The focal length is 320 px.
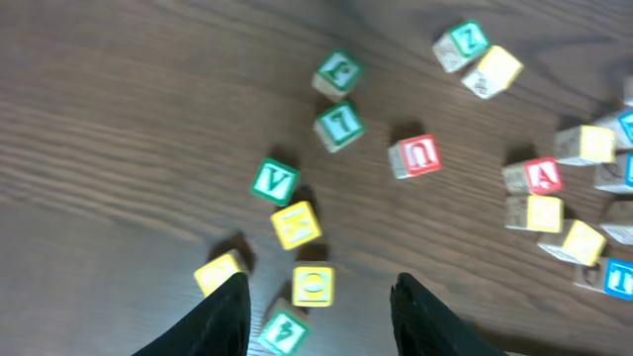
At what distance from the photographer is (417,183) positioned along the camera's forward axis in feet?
0.973

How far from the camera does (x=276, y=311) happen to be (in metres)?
0.250

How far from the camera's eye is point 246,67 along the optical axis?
11.46 inches

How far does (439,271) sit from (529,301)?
0.302ft

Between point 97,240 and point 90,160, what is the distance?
0.223 feet

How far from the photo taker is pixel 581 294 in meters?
0.302

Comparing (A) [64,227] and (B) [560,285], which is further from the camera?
(B) [560,285]

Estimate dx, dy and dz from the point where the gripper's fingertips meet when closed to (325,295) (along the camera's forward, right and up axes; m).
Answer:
(0.155, 0.006, -0.057)

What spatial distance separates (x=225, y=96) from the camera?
0.287m

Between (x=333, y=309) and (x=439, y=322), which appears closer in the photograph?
(x=439, y=322)

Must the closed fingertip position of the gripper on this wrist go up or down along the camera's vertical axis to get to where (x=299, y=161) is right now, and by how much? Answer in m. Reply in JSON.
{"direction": "up", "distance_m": 0.049}

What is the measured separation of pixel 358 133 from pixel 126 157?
19.9 cm

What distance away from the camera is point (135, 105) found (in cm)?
27.9

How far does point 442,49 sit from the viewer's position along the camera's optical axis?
11.76 inches

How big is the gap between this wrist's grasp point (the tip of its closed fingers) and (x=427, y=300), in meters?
0.034

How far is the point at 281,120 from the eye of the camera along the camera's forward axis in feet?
0.950

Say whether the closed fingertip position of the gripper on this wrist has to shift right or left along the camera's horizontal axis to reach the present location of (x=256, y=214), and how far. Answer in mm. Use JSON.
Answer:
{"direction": "left", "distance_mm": 53}

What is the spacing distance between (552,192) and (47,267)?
0.454 meters

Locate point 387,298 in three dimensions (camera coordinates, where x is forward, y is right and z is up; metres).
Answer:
(0.284, 0.061, -0.106)

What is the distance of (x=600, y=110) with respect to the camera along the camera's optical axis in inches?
12.68

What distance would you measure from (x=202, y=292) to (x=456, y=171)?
0.251m

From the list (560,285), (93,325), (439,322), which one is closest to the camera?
(439,322)

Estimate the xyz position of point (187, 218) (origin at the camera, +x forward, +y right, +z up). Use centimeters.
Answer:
(27.4, -11.2, -3.4)

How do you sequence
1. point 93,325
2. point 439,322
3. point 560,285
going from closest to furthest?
1. point 439,322
2. point 93,325
3. point 560,285

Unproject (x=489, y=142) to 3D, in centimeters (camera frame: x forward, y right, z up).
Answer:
(30.7, 16.3, 3.4)

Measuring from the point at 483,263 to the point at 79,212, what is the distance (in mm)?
357
